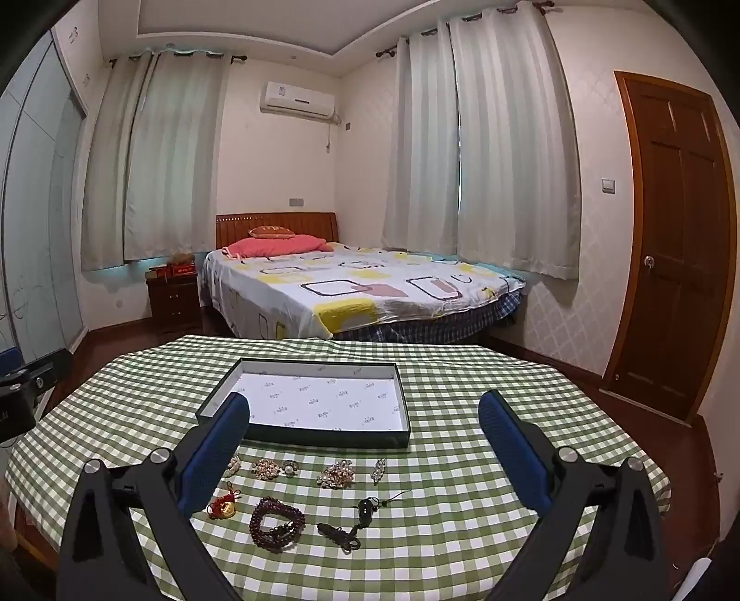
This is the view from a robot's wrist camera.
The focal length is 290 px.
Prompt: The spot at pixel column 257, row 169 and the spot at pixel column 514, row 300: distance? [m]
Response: 2.56

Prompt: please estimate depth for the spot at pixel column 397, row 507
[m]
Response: 0.27

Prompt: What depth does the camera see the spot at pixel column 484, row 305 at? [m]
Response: 1.32

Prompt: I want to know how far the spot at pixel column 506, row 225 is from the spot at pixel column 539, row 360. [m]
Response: 0.89

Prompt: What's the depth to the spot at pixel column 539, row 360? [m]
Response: 1.56

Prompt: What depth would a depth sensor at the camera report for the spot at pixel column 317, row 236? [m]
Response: 2.98

